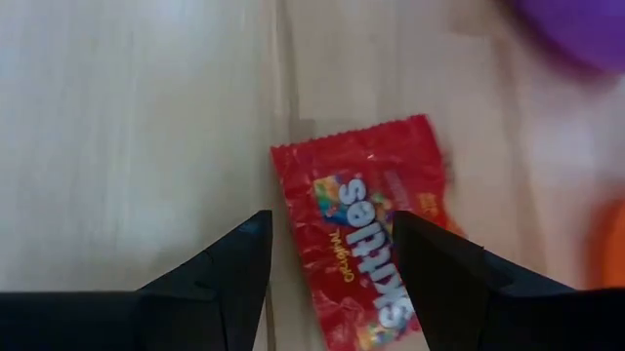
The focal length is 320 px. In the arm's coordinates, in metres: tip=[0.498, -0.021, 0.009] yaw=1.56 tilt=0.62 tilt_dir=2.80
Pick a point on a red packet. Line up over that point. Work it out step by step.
Red packet: at (363, 174)
Where the gripper would land: (336, 228)
Offset right in the image ≈ 0.011 m
Offset up in the image ≈ 0.021 m
Image right, in the arm's axes = (cos(yaw), sin(yaw)) = (cos(1.56), sin(1.56)) = (0.011, 1.000)
Image up, in the arm's axes = (-sin(yaw), cos(yaw)) = (-1.000, 0.011)
Move = offset right · image right + offset up · image up = 0.011 · (0.011, 1.000) + 0.021 · (-1.000, 0.011) = (-0.021, 0.011) m
Target = tip + move = (0.498, -0.021) + (-0.021, 0.011) = (0.477, -0.010) m
Distance to move = √((-0.021)² + 0.011²) = 0.024 m
Lined up before the move (within 0.02 m)? 0.024 ≥ 0.02, so no
